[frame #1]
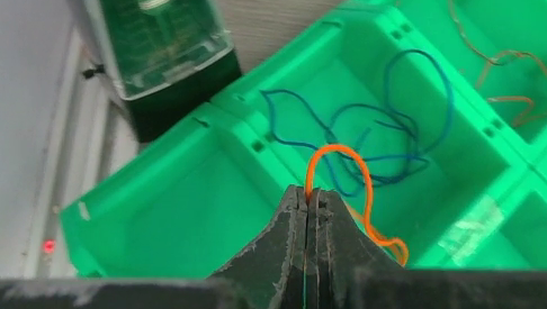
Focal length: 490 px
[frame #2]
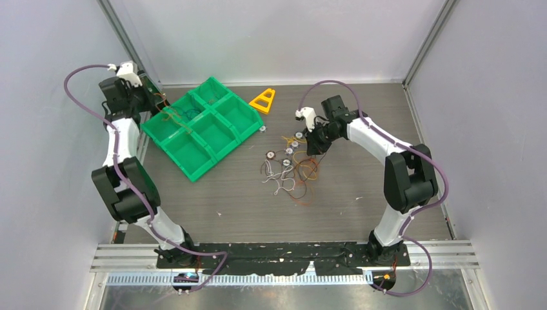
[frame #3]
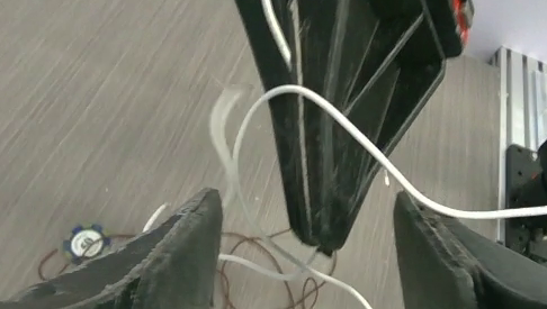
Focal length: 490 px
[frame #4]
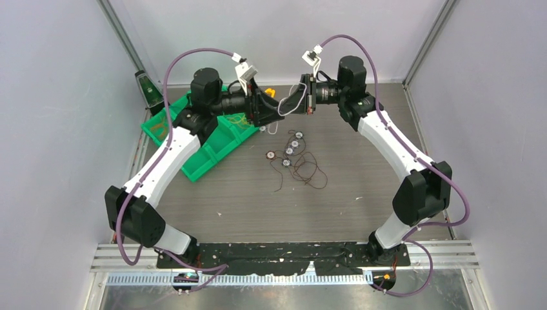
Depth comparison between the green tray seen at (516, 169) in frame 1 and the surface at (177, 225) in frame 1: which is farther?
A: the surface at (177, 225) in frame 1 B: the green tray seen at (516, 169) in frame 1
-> A
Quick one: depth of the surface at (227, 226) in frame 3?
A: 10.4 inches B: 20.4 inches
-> B
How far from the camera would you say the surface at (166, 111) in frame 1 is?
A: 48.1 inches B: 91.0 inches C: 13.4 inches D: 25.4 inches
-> C
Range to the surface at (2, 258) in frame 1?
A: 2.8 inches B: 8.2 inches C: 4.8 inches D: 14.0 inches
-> D
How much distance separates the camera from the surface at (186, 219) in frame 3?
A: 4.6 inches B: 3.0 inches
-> A
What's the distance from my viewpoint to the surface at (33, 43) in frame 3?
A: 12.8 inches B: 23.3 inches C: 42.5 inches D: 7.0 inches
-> B
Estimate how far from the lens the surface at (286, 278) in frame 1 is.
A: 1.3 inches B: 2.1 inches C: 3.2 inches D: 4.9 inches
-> C
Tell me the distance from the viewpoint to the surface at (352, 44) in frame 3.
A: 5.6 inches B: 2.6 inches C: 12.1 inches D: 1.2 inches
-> A
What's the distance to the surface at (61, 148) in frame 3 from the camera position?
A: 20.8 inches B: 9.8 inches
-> A
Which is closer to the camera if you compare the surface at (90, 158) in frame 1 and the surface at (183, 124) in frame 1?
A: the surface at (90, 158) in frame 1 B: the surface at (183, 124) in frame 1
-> B
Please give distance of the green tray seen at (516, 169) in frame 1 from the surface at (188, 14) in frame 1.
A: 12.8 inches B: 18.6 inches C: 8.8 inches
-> C
